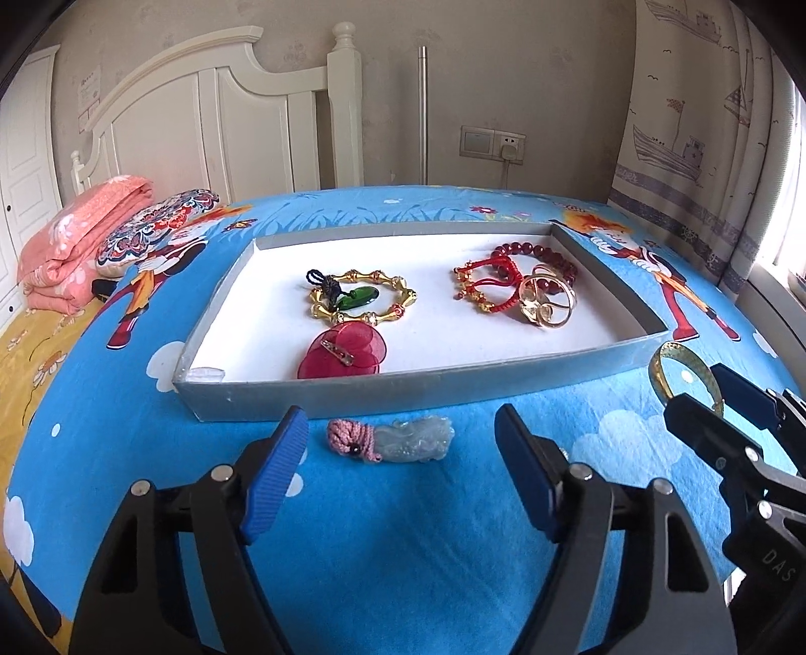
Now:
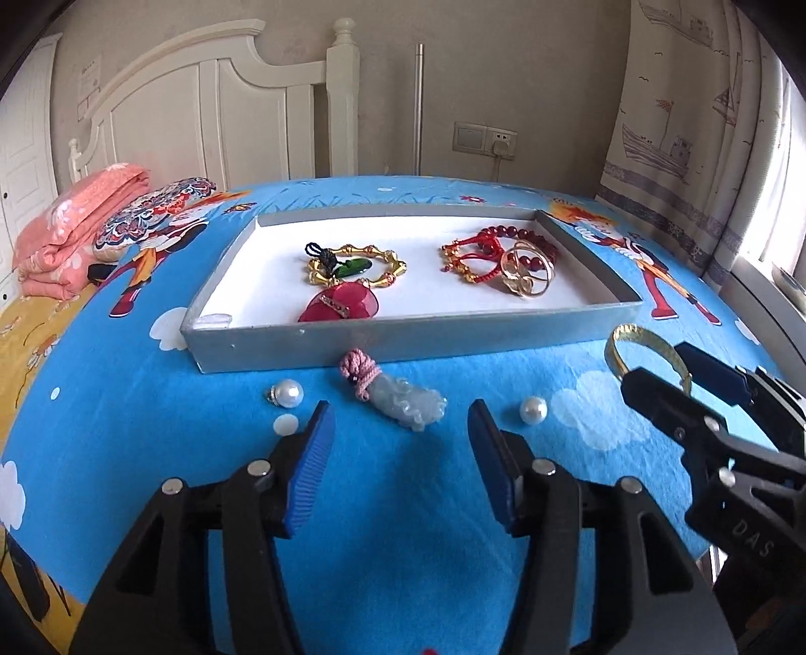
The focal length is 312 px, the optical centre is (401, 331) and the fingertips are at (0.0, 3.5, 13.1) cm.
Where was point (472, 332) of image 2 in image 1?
[488, 375]
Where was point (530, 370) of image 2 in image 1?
[550, 414]
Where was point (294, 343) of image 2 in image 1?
[294, 398]
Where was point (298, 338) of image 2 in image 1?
[298, 394]
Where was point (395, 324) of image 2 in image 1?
[404, 378]
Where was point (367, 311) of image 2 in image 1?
[374, 355]
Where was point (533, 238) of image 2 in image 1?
[550, 256]
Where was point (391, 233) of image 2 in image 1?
[398, 256]
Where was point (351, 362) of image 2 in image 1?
[352, 433]
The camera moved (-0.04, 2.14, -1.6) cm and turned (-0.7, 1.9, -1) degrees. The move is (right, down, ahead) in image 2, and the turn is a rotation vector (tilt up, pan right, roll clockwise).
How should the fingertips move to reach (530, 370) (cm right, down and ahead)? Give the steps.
In image 1: (550, 414)
Lens distortion: too large to triangulate
Depth ≈ 16.6 cm
Right of the camera ≈ 7.3 cm
Down from the camera ≈ 2.2 cm
Offset = (right, down, depth) - fingertips = (7.3, 2.2, 16.6) - (0.0, 3.5, 13.1) = (7.3, -1.3, 3.5) cm
Between the fingers? no
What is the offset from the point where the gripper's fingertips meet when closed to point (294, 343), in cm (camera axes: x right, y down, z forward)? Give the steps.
In image 1: (294, 398)
Lens distortion: small
Without the rotation = (294, 398) rotated by (0.7, -1.9, 1) degrees = (281, 393)
Disparity in y = 393 - 343 = 50 px
Pixels from centre = 393 - 331 = 62 px
Depth = (focal length × move down - pixels from centre × move ahead) / disparity = (312 × 2.14 - 62 × (-1.6)) / 50 = (667.68 - (-99.2)) / 50 = 766.88 / 50 = 15.3 cm
Right of the camera ≈ -5.5 cm
Down from the camera ≈ 0.6 cm
Offset = (right, down, depth) - fingertips = (-5.5, 0.6, 15.3) - (0.0, 3.5, 13.1) = (-5.5, -2.9, 2.2) cm
Between the fingers? no
